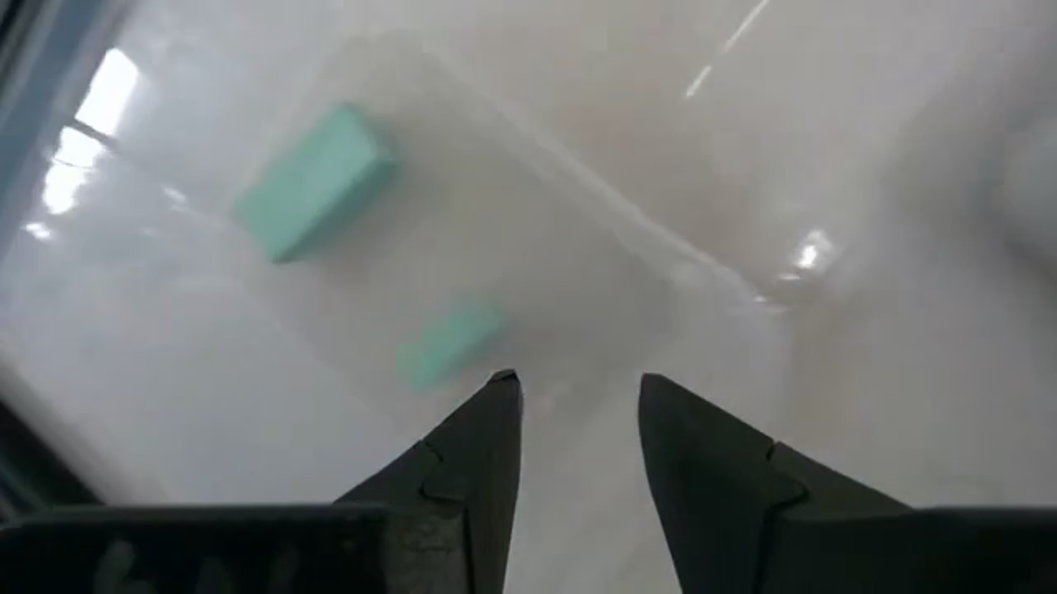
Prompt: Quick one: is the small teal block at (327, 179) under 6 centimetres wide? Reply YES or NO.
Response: YES

